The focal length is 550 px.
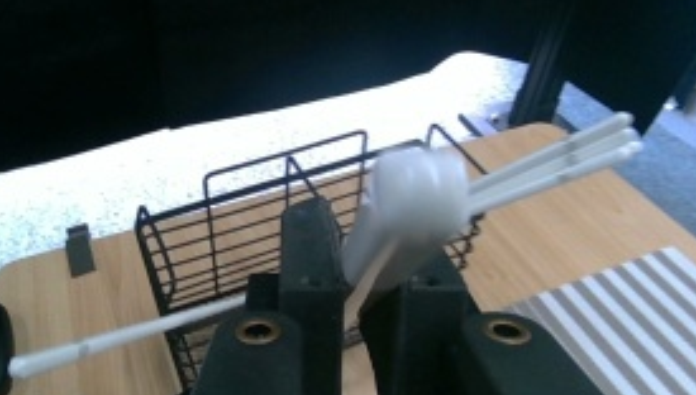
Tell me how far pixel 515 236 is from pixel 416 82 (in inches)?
54.45

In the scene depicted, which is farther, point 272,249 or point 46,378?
point 272,249

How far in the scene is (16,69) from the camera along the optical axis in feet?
3.302

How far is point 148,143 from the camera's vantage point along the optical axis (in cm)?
153.7

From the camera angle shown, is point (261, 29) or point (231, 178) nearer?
point (261, 29)

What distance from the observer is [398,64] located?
1466 millimetres

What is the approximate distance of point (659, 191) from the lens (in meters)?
1.518

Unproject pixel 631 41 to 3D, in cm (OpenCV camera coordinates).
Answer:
(64.4, -35.5, 132.5)

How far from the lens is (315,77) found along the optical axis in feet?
4.493

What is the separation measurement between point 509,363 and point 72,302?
0.436 metres

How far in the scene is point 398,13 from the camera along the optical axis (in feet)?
4.435

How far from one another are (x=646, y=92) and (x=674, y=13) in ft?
0.603

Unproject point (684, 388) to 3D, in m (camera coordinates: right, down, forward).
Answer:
(0.240, 0.137, 0.412)

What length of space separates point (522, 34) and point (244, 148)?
2.647ft

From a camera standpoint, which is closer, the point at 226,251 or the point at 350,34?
the point at 226,251

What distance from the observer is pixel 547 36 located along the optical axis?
147.3 cm

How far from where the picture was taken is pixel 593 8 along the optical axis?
1.367m

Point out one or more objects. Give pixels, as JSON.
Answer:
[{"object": "white spoon", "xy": [408, 206]}]
